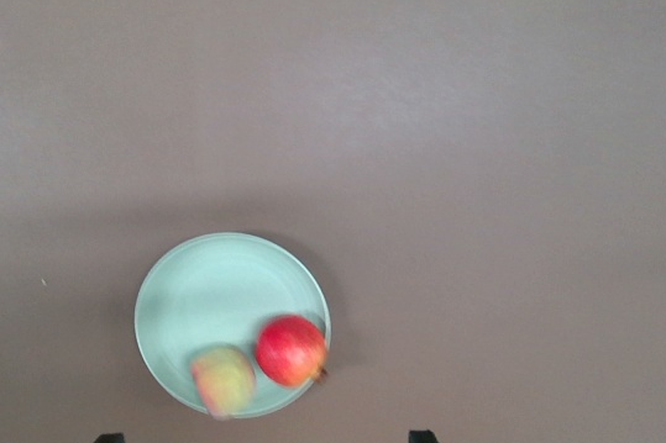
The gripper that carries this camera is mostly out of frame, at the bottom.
**Question:** The green plate near 213,291 within 33 centimeters of the fingers' ends? Yes or no?
**Answer:** no

**Question:** how far are the fingertips from the red pomegranate-like fruit near 292,347? A rough figure will do.
**Answer:** 35 centimeters

